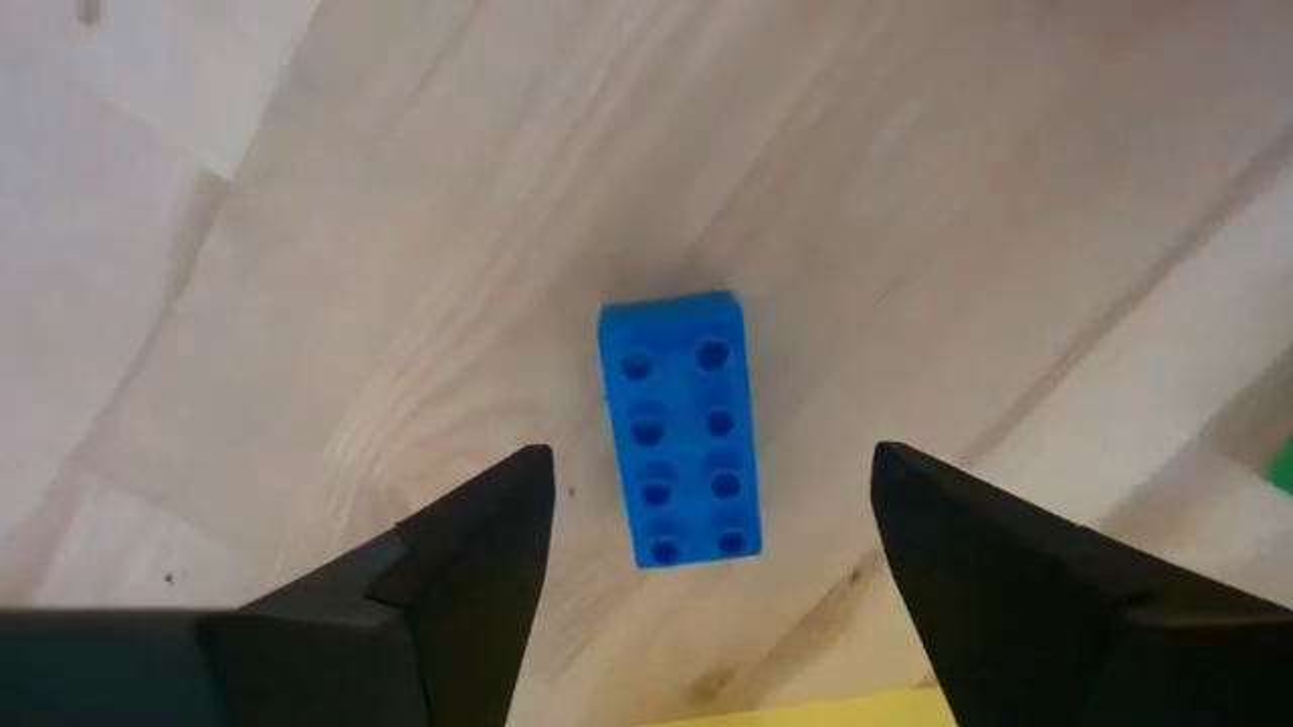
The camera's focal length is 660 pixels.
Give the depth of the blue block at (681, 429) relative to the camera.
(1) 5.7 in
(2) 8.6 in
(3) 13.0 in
1
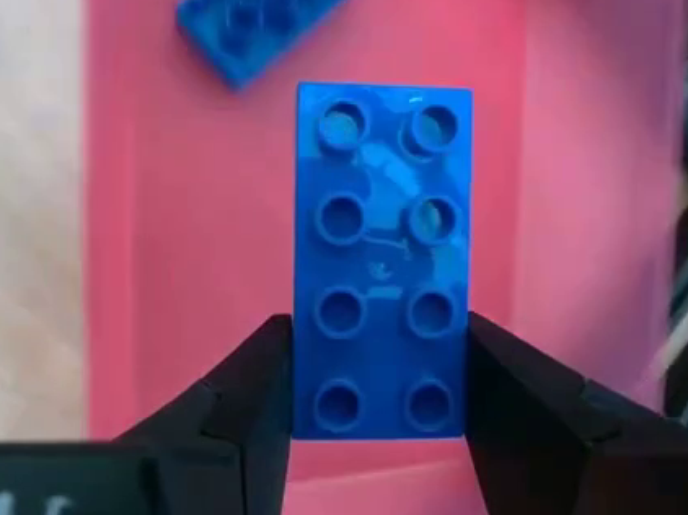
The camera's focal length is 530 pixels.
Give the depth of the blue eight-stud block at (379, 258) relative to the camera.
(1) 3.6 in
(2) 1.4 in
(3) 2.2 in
1
